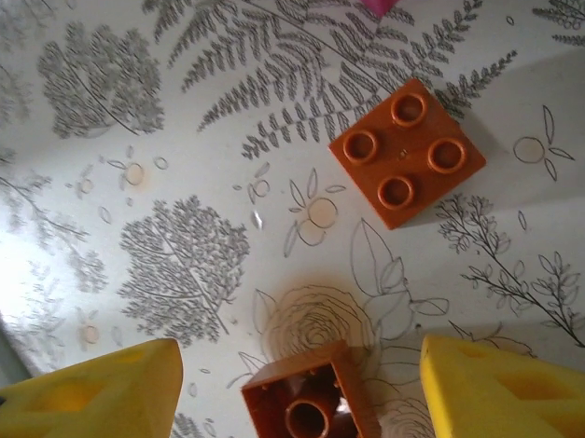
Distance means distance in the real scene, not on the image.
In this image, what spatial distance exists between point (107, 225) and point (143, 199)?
2.1 cm

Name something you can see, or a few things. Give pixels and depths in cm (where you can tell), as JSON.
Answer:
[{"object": "studs-up orange brick", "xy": [407, 153], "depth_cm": 10.0}, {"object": "overturned orange brick", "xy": [311, 403]}]

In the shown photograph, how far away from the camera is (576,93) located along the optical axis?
0.105m

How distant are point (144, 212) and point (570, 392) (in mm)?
143

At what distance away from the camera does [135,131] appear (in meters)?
0.151

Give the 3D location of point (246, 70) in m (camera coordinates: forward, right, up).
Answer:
(0.137, -0.017, 0.056)

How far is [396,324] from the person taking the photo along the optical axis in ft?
0.391

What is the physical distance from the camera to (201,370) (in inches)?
5.52

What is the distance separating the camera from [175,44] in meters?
0.146

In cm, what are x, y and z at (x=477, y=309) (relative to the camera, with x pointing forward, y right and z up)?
(11.2, 5.7, -2.8)

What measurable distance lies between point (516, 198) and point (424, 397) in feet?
0.227

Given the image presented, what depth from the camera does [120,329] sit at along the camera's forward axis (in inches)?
5.97

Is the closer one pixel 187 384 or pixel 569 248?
pixel 569 248

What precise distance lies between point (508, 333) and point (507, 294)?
1.2 centimetres

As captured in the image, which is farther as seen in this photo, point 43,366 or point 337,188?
point 43,366

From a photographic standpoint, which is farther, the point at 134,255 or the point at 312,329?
the point at 134,255

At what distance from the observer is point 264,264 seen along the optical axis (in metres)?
0.133

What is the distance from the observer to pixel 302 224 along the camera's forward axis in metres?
0.129
